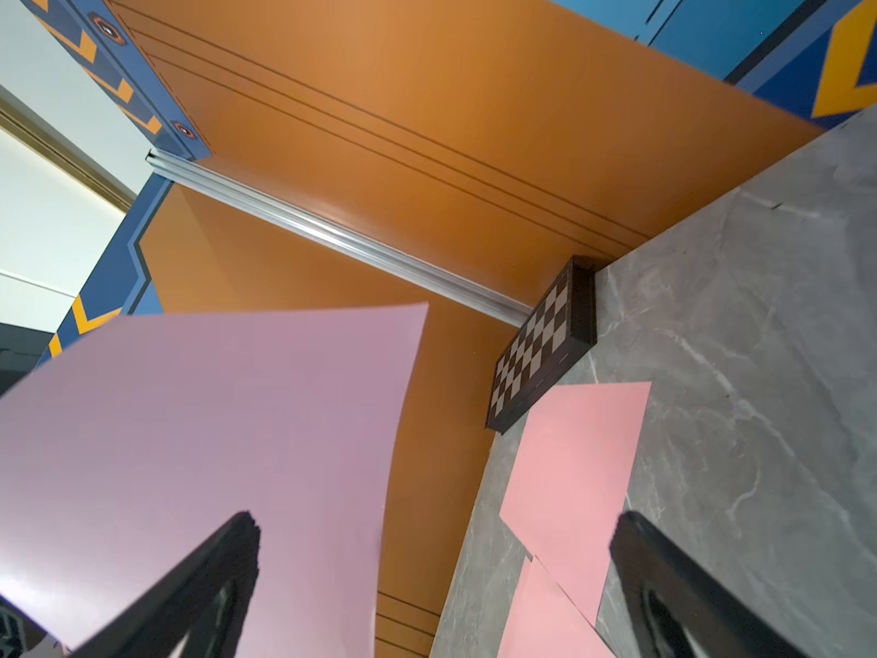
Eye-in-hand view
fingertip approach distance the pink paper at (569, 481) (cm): 25.4
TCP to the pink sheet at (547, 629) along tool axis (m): 0.146
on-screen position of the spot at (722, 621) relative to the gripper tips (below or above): below
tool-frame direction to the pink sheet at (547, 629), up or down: down
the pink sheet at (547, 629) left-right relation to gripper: right
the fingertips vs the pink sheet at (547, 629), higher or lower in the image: higher
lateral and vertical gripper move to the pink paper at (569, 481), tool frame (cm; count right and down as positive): [+15.7, +26.9]
